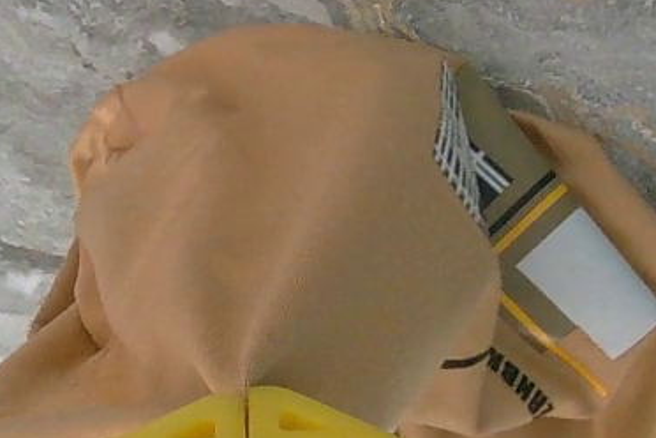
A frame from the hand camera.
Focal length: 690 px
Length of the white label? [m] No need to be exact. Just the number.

0.04

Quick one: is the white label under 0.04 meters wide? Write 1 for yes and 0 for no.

1

